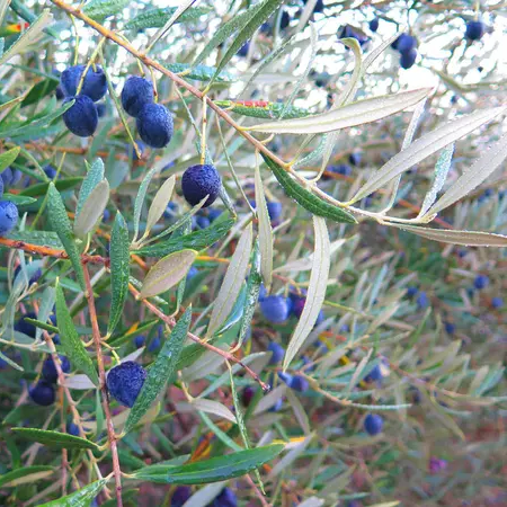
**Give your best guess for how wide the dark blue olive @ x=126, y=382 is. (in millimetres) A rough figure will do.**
10 mm

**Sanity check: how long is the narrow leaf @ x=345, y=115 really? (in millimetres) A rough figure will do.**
46 mm

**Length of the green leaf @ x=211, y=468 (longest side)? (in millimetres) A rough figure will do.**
39 mm

